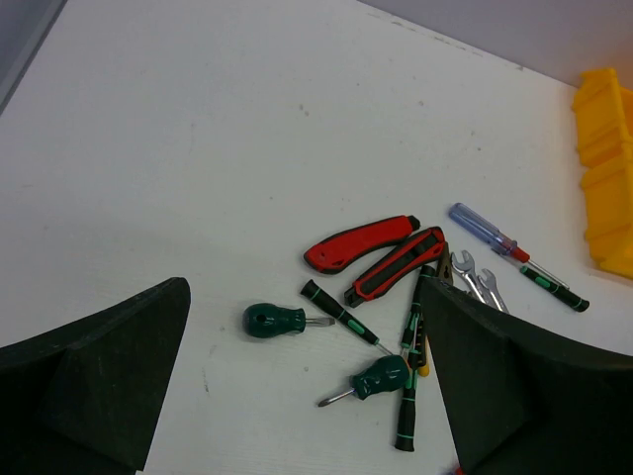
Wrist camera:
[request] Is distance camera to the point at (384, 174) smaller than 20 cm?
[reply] nope
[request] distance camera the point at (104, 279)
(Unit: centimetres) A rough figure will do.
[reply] roughly 36 cm
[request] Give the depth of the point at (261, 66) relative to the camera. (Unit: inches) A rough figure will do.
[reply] roughly 19 in
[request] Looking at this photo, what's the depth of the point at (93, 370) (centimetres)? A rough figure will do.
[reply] roughly 9 cm
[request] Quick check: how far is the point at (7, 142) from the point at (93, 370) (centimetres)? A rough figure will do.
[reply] roughly 41 cm
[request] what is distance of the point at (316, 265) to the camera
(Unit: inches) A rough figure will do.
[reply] roughly 16 in
